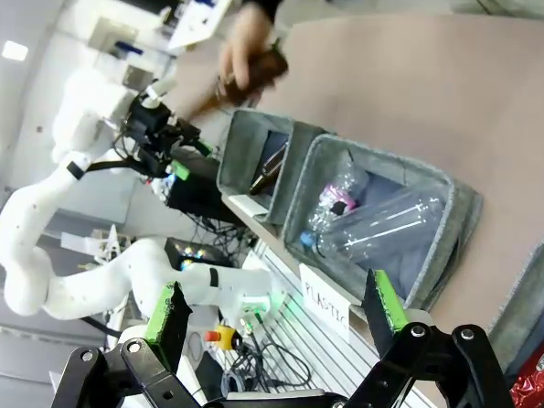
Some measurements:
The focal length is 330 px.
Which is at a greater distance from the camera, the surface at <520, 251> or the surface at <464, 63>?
the surface at <464, 63>

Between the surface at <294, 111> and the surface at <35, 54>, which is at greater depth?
the surface at <35, 54>

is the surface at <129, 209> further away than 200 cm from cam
yes

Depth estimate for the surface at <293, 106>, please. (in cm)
83.2 cm

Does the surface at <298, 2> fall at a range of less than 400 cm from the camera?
yes

